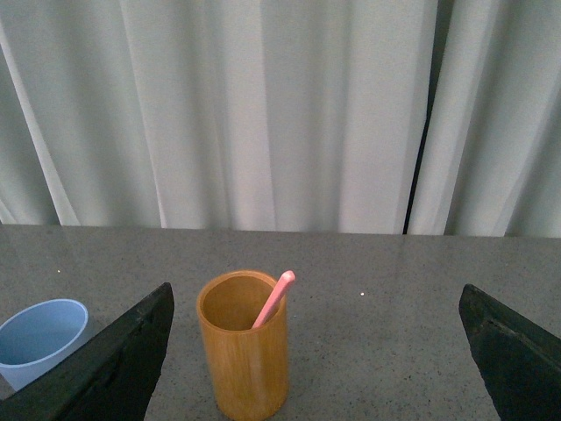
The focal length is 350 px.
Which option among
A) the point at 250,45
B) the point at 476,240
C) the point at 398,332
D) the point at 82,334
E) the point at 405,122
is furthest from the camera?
the point at 476,240

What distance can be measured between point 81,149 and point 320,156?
0.413 meters

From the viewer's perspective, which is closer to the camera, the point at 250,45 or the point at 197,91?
the point at 250,45

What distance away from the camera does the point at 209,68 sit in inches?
21.06

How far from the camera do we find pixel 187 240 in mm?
638

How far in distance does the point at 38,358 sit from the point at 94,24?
17.98 inches

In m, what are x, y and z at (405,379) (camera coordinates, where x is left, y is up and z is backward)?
(-0.137, -0.181, -0.382)

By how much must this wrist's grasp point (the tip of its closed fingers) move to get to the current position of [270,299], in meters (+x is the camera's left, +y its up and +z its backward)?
(0.016, -0.039, -0.155)

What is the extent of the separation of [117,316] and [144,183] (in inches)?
10.47

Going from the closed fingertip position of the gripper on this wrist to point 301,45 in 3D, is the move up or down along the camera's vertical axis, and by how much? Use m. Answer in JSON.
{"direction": "up", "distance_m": 0.265}

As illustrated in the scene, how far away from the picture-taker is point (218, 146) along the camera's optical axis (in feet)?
1.998

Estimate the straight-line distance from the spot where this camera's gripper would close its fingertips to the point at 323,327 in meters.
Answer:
0.374

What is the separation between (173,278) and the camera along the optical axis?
545mm

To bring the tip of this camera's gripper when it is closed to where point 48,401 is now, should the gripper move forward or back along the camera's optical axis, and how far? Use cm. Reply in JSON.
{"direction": "back", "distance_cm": 4.1}

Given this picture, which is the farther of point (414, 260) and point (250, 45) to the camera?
point (414, 260)

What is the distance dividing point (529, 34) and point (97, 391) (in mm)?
636

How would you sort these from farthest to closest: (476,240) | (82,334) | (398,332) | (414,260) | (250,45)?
(476,240)
(414,260)
(250,45)
(398,332)
(82,334)

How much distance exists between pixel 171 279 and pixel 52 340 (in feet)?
0.650

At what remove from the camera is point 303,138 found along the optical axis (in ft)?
1.882

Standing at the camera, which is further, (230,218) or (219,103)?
(230,218)

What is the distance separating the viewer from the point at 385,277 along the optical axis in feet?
1.753

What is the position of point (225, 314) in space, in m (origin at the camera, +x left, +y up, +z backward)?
(0.057, -0.102, -0.358)

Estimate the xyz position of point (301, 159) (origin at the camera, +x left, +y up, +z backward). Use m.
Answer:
(-0.035, 0.095, -0.593)

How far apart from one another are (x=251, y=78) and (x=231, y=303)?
1.086ft

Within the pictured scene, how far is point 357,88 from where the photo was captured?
515 millimetres

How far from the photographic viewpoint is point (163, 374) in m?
0.394

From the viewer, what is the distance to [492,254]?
0.582 m
